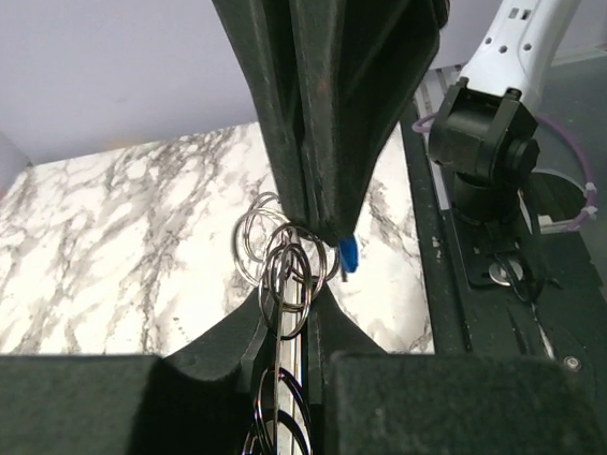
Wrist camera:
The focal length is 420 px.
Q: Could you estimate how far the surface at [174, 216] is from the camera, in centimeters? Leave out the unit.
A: 60
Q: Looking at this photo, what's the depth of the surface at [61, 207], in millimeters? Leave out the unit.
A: 693
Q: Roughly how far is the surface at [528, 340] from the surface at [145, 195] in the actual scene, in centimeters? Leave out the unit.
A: 55
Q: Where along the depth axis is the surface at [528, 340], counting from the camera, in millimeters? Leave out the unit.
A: 357
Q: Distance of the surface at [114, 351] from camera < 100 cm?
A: Yep
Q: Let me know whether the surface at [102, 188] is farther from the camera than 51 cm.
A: Yep
